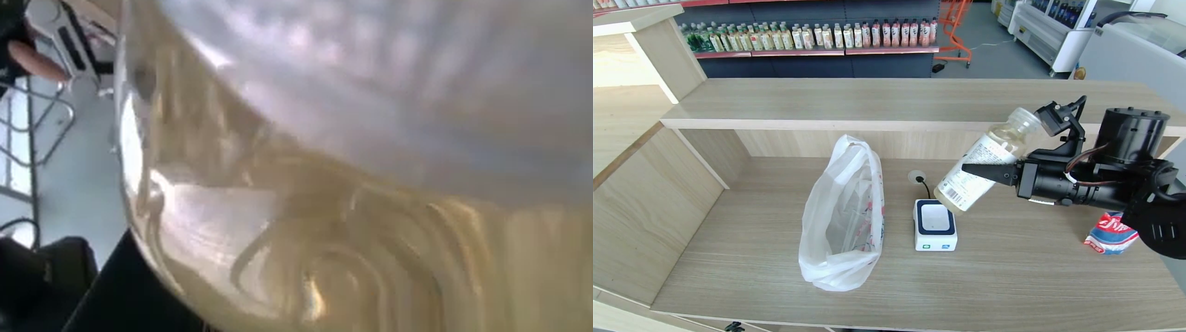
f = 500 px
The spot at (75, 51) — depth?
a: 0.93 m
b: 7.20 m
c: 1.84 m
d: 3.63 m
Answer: c
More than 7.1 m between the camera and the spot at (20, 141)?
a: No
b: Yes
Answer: a
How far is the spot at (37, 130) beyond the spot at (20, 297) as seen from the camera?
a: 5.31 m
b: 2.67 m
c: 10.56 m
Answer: b
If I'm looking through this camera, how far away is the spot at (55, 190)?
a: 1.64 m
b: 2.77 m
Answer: b
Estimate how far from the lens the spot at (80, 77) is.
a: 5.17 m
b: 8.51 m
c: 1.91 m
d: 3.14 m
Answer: c
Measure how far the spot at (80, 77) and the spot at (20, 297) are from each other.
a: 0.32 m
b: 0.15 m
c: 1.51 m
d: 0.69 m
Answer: c
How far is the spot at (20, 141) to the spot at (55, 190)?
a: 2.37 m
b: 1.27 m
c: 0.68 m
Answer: c
